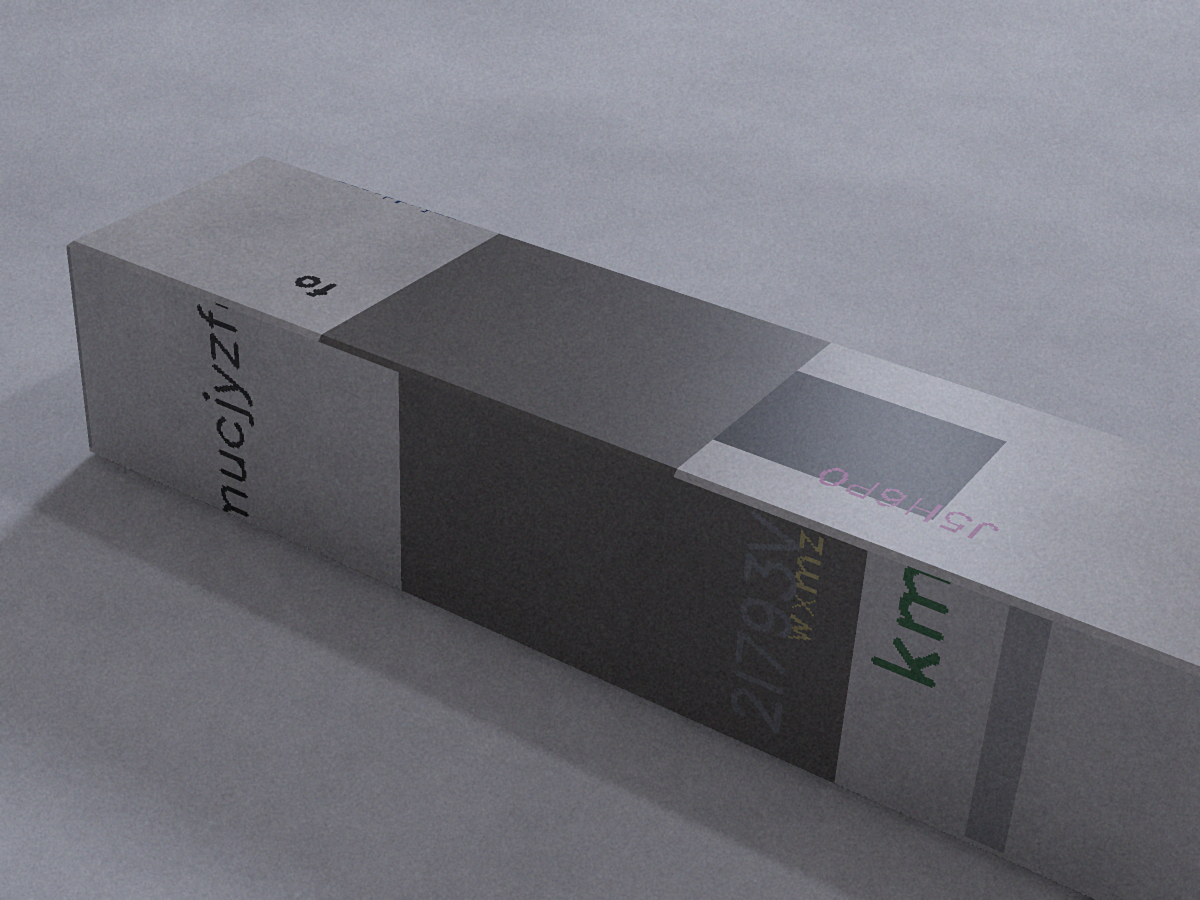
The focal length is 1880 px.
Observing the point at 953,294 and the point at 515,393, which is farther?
the point at 953,294

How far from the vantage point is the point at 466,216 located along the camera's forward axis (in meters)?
0.387

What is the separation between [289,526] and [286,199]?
2.13 inches

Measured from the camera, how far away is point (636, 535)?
0.797 feet

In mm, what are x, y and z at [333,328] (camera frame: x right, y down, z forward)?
(-37, -17, 263)

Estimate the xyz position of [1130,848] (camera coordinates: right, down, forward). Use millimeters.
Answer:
(62, 47, 220)

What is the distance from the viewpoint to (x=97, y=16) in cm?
48.0

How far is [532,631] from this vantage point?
0.262m

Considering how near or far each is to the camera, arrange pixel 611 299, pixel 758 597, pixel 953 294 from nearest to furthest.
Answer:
pixel 758 597
pixel 611 299
pixel 953 294

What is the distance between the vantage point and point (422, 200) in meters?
0.393

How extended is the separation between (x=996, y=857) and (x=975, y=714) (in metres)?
0.021

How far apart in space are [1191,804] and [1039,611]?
0.091ft

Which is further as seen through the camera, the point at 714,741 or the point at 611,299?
the point at 611,299

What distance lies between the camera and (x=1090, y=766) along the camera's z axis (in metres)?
0.218

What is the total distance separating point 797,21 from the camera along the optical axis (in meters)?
0.501

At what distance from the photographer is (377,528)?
0.271 meters

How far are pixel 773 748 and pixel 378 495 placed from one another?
2.63 inches

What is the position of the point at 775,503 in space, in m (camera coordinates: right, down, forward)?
(0.021, 0.007, 0.230)

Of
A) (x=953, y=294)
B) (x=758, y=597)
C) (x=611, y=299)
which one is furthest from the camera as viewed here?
(x=953, y=294)

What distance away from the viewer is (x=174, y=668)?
0.844 ft

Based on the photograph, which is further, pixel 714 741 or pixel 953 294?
pixel 953 294

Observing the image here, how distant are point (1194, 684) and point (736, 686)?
0.061 metres
